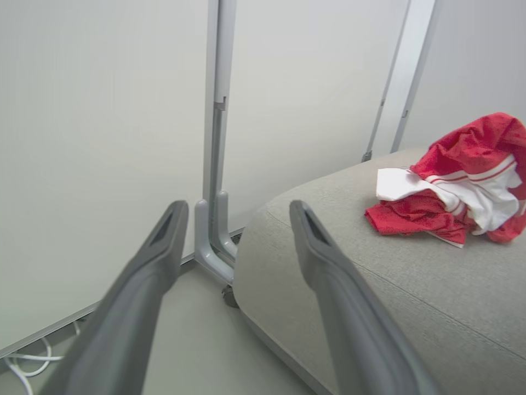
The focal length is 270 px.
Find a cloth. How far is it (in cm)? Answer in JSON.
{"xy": [470, 188], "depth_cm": 37.0}
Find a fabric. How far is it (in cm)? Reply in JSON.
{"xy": [490, 302], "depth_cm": 29.6}
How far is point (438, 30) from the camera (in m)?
1.197
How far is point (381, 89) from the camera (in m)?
1.335
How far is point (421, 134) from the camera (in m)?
1.365
